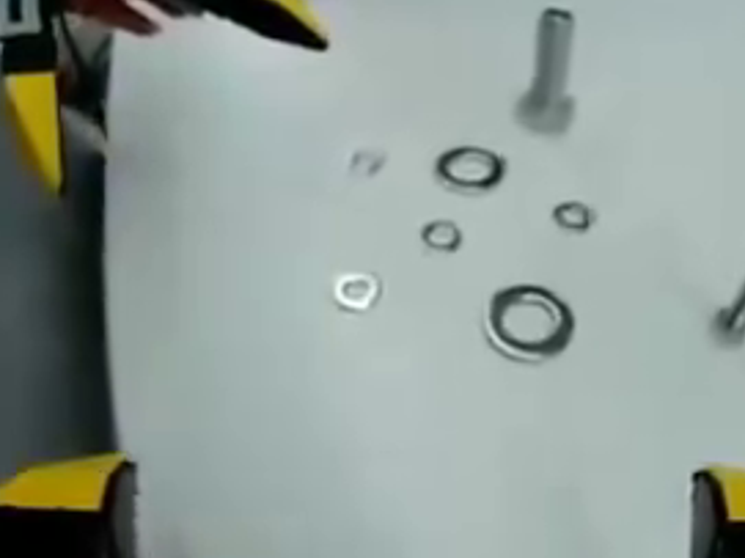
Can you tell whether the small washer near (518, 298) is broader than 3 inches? no
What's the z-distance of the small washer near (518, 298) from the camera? roughly 23.5 centimeters
